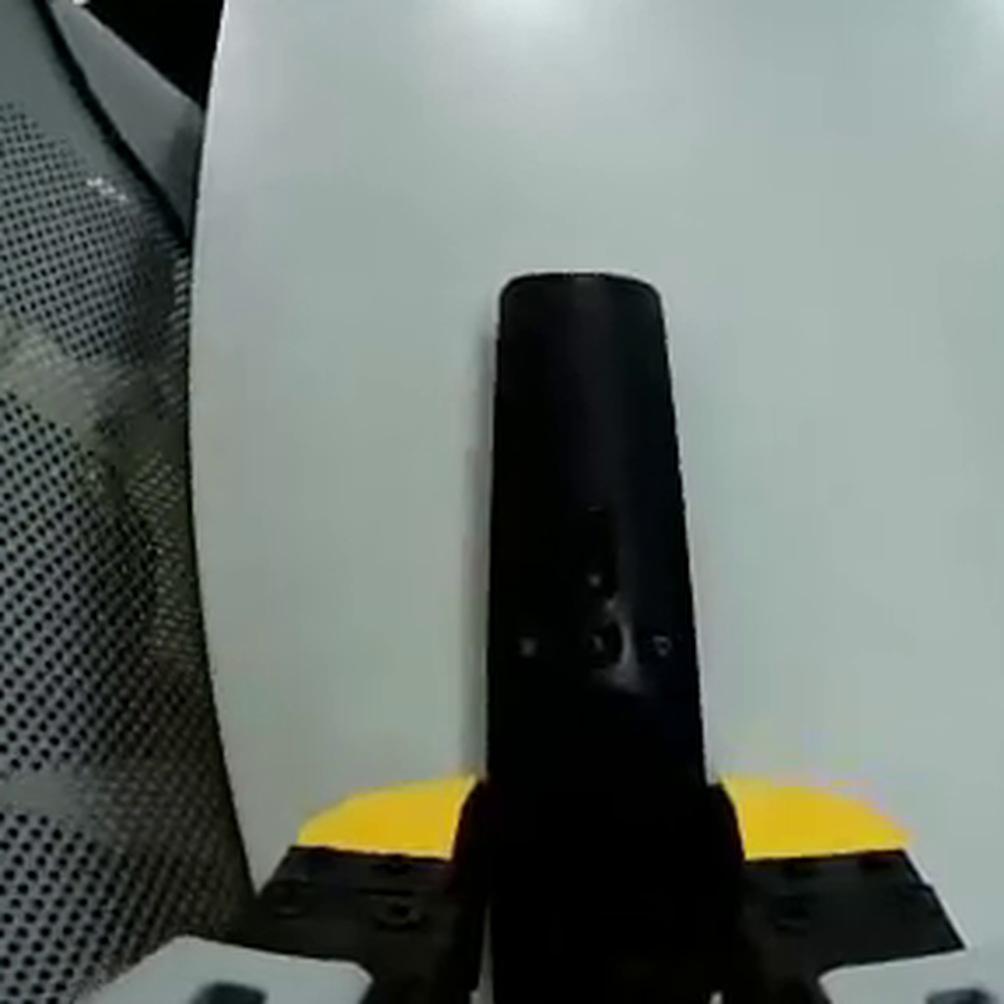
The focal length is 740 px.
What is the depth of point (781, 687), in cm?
13.4
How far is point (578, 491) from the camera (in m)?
0.136
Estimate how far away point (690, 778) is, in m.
0.115
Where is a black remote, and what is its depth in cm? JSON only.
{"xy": [610, 820], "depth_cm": 10.9}
